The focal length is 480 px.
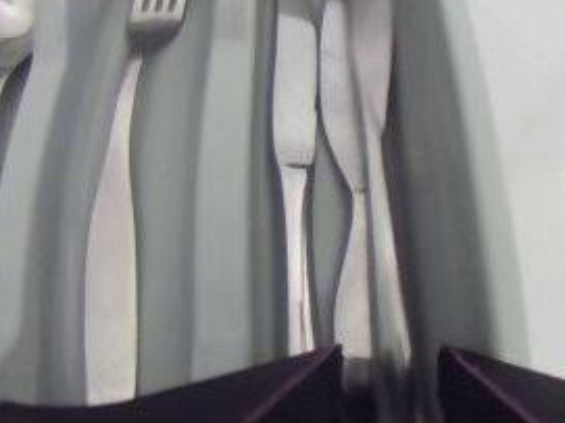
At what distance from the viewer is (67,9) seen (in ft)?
0.460

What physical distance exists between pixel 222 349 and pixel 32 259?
0.062 metres

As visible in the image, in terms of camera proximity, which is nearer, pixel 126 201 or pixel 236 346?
pixel 236 346

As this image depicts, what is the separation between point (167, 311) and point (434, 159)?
90 millimetres

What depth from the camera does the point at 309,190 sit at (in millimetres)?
152

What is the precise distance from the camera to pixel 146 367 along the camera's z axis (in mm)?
132

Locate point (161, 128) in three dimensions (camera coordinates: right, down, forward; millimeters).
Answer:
(-42, -28, 156)

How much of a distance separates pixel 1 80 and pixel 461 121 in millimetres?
167

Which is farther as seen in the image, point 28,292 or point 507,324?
point 28,292

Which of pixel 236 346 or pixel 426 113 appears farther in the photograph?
pixel 426 113

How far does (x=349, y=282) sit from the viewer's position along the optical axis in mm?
139

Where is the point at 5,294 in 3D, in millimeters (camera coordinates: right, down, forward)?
(-79, 21, 115)

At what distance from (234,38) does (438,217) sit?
0.085m

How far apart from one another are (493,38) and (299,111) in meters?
0.107

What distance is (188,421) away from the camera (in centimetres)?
5.5

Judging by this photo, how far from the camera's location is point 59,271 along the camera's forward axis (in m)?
0.136

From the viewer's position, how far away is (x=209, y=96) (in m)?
0.142

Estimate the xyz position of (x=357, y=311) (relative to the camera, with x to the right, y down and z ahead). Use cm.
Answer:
(2.1, 2.9, 13.5)

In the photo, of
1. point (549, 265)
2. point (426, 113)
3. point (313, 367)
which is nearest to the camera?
point (313, 367)

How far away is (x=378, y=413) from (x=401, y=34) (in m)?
0.126

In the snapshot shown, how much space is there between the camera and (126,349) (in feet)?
0.436

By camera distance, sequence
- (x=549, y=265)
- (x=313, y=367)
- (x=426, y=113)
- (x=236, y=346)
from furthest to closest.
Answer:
(x=549, y=265)
(x=426, y=113)
(x=236, y=346)
(x=313, y=367)

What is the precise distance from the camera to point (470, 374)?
7.5cm
